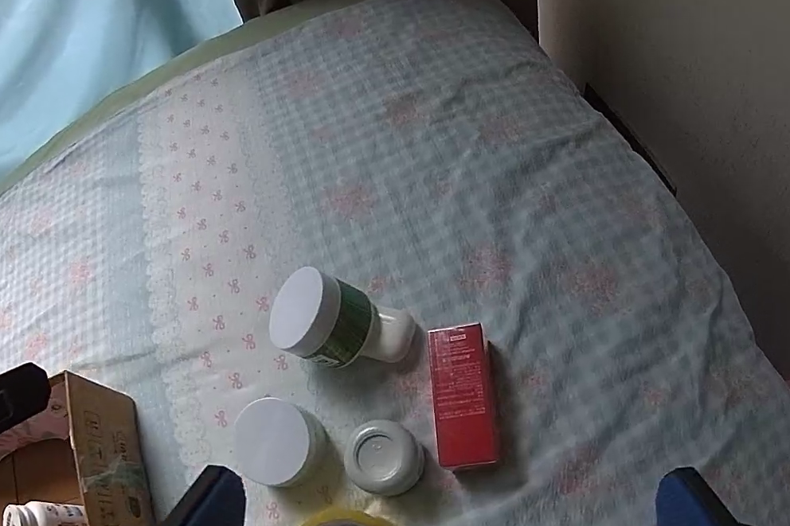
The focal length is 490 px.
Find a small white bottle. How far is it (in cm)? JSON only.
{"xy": [385, 456], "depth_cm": 33.2}
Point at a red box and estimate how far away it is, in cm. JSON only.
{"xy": [464, 397], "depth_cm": 34.2}
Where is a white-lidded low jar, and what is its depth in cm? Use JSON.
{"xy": [279, 442], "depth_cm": 34.6}
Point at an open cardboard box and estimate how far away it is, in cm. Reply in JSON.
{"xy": [48, 482], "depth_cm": 37.9}
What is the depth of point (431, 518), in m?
0.348
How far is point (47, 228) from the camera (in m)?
0.496
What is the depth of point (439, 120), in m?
0.476
